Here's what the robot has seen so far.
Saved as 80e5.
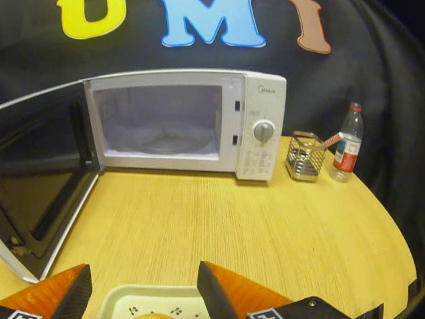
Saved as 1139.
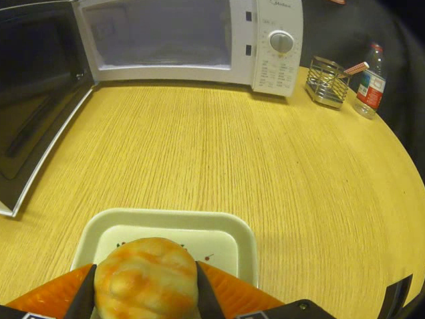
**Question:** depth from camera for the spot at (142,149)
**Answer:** 9.9 in

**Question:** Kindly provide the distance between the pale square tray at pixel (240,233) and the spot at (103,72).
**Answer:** 14.7 in

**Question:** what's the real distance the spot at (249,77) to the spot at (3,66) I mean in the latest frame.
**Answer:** 13.6 in

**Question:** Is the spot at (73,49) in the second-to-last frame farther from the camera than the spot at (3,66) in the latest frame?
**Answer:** yes

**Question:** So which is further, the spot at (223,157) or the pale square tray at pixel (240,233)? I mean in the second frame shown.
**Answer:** the spot at (223,157)

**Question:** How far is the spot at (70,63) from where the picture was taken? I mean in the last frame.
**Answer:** 10.0 in

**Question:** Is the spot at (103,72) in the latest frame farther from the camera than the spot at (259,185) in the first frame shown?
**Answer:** no

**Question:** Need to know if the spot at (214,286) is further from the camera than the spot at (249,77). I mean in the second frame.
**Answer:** no

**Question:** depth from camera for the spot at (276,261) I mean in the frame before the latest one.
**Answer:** 10.1 in

